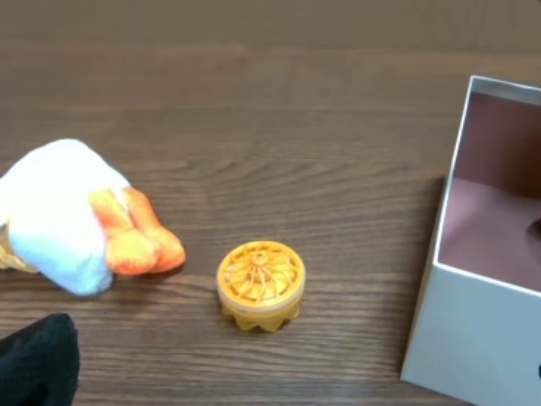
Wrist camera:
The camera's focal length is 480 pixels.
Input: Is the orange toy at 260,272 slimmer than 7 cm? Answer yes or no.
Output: yes
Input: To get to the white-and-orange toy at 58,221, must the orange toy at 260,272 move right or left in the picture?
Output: left
